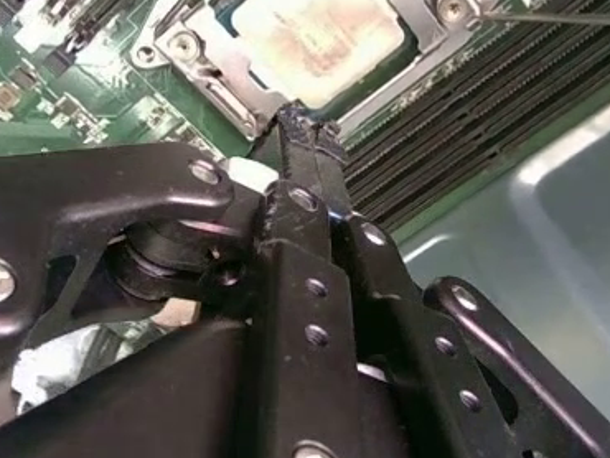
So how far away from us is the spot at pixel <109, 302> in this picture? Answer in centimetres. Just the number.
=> 10.2
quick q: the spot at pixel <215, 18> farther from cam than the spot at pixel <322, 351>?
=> yep
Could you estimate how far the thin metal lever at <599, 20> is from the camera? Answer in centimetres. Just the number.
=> 21.0
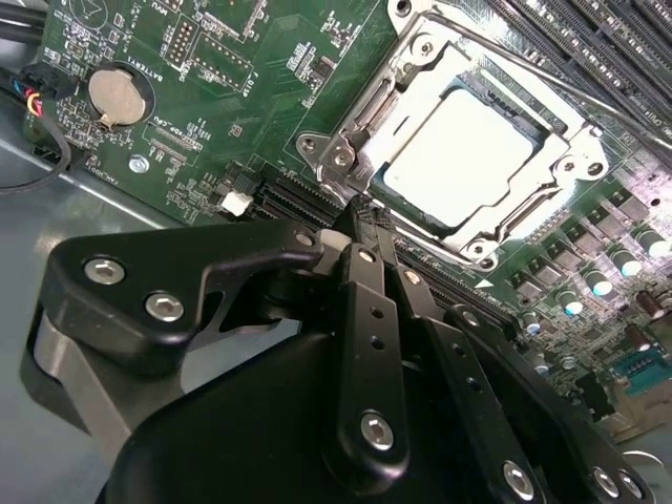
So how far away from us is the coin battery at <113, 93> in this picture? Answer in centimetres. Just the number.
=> 14.6
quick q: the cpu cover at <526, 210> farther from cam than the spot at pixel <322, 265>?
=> yep
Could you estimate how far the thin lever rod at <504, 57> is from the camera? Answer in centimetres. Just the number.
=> 13.5
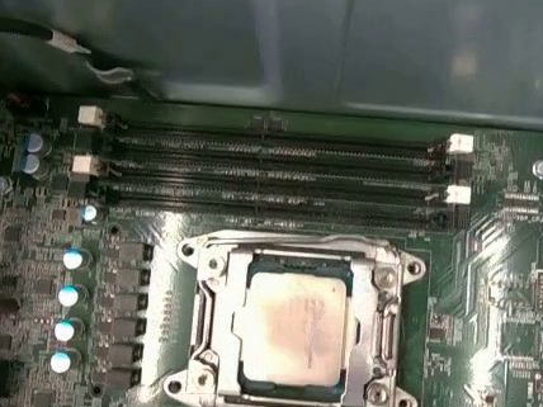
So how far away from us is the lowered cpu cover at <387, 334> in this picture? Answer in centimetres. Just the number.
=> 19.5
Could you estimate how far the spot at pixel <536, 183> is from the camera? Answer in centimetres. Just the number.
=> 20.7
